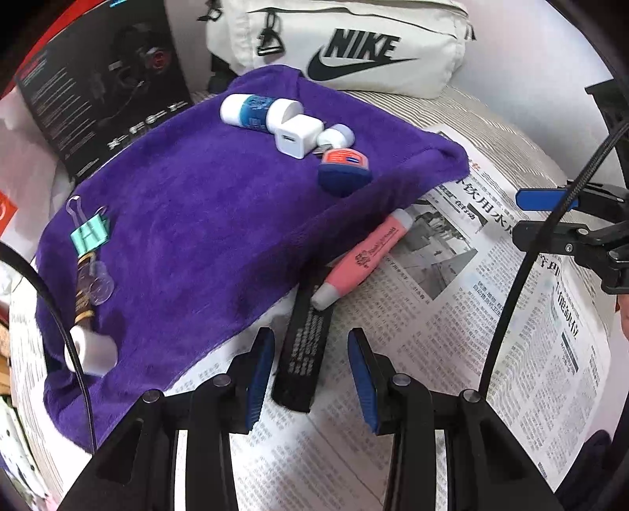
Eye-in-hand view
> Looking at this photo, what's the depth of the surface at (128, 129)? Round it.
Measured from the camera, the surface at (128, 129) is 8 inches away.
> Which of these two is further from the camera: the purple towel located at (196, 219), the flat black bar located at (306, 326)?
Depth comparison of the purple towel located at (196, 219) and the flat black bar located at (306, 326): the farther is the purple towel.
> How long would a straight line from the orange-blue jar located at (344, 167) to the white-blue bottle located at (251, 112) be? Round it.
Measured in 3D, the distance from the orange-blue jar located at (344, 167) to the white-blue bottle located at (251, 112) is 4 inches.
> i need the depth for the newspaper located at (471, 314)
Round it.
In this image, the depth of the newspaper located at (471, 314) is roughly 5 inches.
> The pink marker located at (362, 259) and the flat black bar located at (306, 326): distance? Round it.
The straight-line distance between the pink marker located at (362, 259) and the flat black bar located at (306, 326) is 2 inches.
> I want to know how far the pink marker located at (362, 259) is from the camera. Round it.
The pink marker located at (362, 259) is at a depth of 5 inches.
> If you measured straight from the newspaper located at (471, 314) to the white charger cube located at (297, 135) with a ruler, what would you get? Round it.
Measured in 3D, the distance from the newspaper located at (471, 314) to the white charger cube located at (297, 135) is 7 inches.
